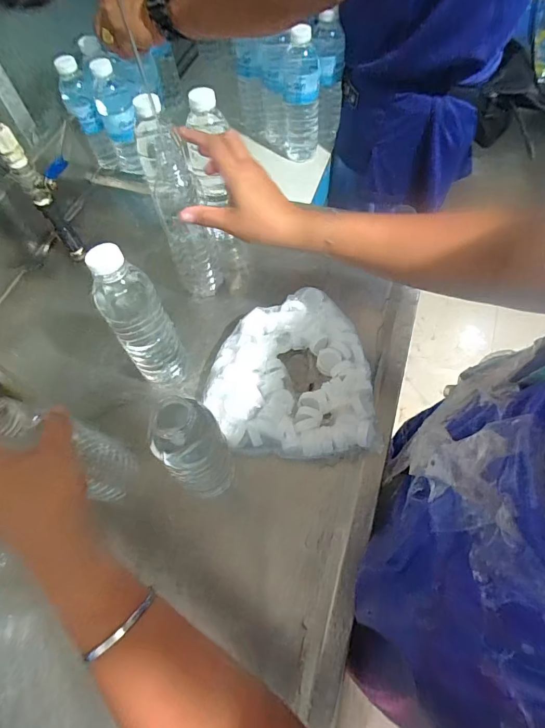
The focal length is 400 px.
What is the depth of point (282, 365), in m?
0.487
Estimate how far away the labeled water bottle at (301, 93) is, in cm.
69.5
